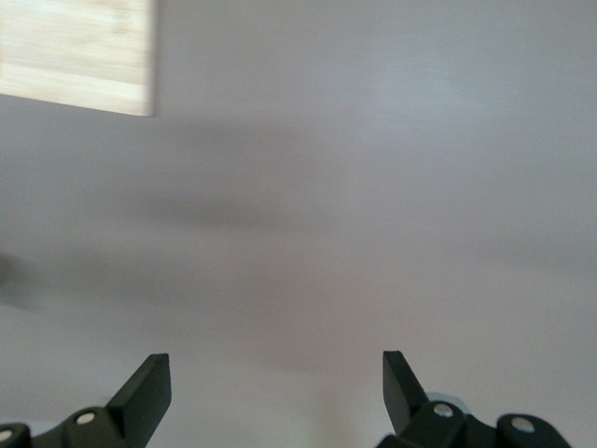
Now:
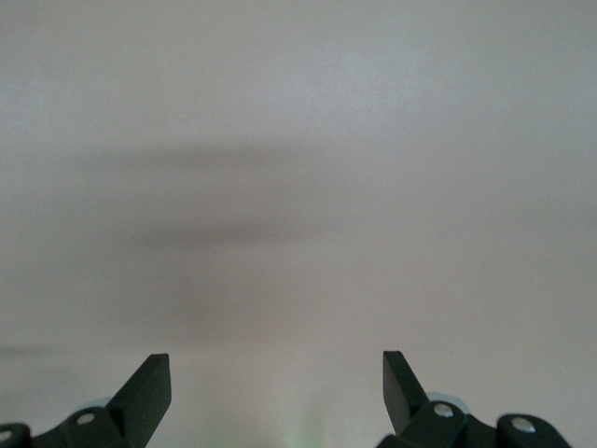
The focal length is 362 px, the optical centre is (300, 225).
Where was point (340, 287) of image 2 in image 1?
[501, 325]
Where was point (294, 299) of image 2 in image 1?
[449, 330]
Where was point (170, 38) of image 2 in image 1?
[394, 30]
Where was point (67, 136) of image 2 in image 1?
[250, 123]
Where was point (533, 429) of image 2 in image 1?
on the gripper
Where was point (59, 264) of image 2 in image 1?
[205, 259]
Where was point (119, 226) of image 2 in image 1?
[282, 228]
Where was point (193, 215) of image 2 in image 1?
[366, 227]
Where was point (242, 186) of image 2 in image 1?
[429, 204]
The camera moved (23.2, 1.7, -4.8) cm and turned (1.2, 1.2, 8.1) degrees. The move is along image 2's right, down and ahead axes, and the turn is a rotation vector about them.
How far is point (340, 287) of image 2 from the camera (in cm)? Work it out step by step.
Match in image 1: (501, 325)
Lens distortion: small
Without the rotation = (501, 325) rotated by (-1.2, -1.2, -8.1) degrees = (505, 303)
Disparity in x = 505 - 340 = 165 px
Pixels from centre = 505 - 300 = 205 px
Depth = (focal length * move right - pixels from centre * move ahead) / disparity = (362 * 23.2 - 205 * (-4.8)) / 165 = (8398.4 - (-984)) / 165 = 9382.4 / 165 = 56.9 cm
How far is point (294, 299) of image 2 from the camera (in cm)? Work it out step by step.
Match in image 1: (449, 330)
Lens distortion: small
Without the rotation = (449, 330) rotated by (-1.2, -1.2, -8.1) degrees = (455, 316)
Disparity in x = 455 - 294 = 161 px
Pixels from centre = 455 - 300 = 155 px
Depth = (focal length * move right - pixels from centre * move ahead) / disparity = (362 * 23.2 - 155 * (-4.8)) / 161 = (8398.4 - (-744)) / 161 = 9142.4 / 161 = 56.8 cm
